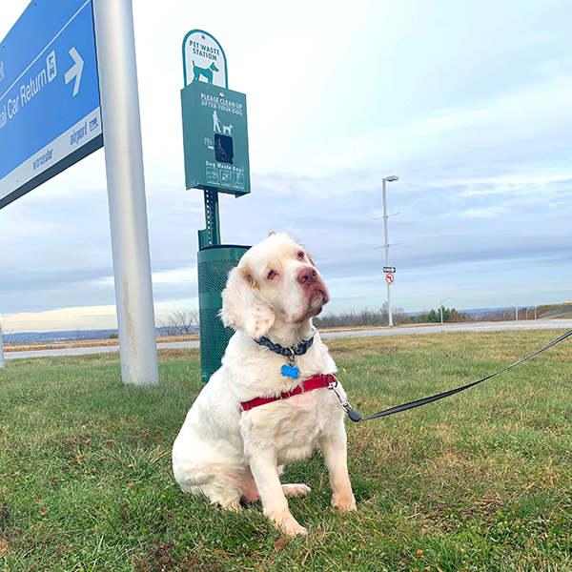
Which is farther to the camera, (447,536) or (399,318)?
(399,318)

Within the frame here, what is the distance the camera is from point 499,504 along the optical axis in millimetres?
2324

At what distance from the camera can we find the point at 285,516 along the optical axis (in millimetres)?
2305

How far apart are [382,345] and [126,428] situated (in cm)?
729

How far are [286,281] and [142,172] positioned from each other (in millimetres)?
4445

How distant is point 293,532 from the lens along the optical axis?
7.39 feet

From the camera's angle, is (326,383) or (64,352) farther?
(64,352)

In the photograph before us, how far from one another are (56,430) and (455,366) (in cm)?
518

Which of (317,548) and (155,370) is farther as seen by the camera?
(155,370)

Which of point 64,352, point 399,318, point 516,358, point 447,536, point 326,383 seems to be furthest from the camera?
point 399,318

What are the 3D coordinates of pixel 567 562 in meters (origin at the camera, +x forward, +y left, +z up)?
(1.86, -1.13, -1.11)

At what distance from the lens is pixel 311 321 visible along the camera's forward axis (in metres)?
2.54

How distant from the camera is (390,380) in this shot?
19.0 ft

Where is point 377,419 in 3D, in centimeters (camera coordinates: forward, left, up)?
(408, -80, -118)

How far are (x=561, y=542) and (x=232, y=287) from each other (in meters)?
1.89

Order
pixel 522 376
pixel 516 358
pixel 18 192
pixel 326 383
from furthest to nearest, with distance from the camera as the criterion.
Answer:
pixel 18 192 → pixel 516 358 → pixel 522 376 → pixel 326 383

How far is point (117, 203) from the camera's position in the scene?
19.5ft

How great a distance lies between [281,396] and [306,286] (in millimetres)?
578

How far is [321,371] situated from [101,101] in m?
5.34

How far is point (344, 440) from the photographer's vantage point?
100 inches

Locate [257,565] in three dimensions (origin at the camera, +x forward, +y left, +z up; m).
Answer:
(2.09, 0.13, -1.26)

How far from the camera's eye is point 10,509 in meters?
2.82

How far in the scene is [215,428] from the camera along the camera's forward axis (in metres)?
2.65
